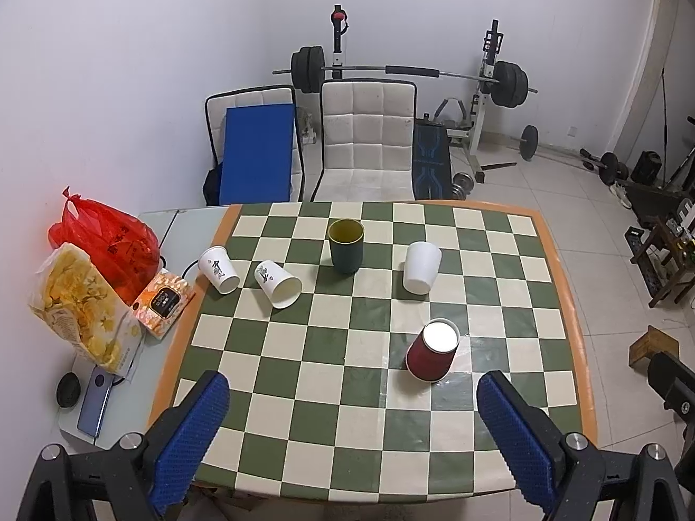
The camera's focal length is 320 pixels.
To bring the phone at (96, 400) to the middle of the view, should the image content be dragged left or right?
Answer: right
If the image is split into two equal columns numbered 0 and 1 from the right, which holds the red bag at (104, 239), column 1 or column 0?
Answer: column 1
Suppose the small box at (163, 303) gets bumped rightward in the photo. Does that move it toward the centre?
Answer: yes
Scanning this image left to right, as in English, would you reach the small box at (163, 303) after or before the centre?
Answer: before
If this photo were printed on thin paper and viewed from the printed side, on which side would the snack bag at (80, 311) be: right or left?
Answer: left
